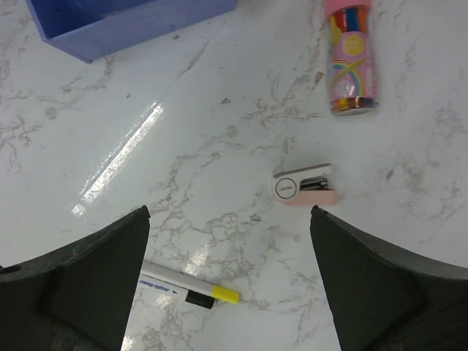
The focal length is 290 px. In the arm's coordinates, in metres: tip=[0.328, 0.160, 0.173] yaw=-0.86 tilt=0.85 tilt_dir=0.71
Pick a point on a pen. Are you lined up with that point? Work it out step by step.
Pen: at (191, 287)
Where the gripper would land if it went straight down: (230, 192)
Error right in the picture ~ -0.042 m
Error up in the picture ~ -0.100 m
Picture right, in the arm's axes = (cos(yaw), sin(yaw)) = (cos(-0.86), sin(-0.86)) = (0.652, -0.758)
Picture up, in the arm's axes = (-sin(yaw), cos(yaw)) = (0.758, 0.652)
Move = error right * picture right + error up * picture up = -0.042 * (0.652, -0.758) + (-0.100) * (0.758, 0.652) = (-0.103, -0.033) m
Target = tip + move = (0.328, 0.160) + (-0.103, -0.033) = (0.225, 0.127) m
Distance to move = sqrt((-0.103)**2 + (-0.033)**2) = 0.108 m
Lined up (within 0.02 m)? 0.108 >= 0.02, so no
